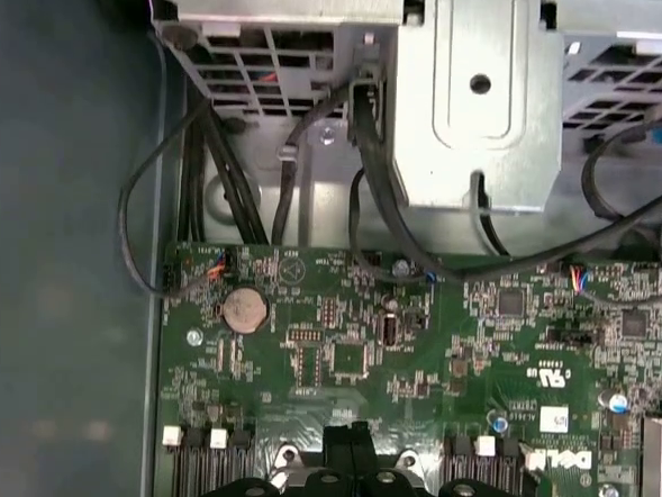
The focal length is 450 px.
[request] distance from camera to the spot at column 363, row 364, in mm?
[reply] 206 mm
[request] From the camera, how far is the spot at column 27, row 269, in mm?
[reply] 115 mm
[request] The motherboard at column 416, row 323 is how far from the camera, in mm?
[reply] 205 mm
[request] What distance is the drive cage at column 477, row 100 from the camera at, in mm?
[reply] 128 mm
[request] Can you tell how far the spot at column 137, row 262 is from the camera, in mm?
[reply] 184 mm
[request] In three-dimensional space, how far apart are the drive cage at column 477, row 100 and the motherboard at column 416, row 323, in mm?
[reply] 109 mm
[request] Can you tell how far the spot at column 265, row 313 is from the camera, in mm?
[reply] 201 mm
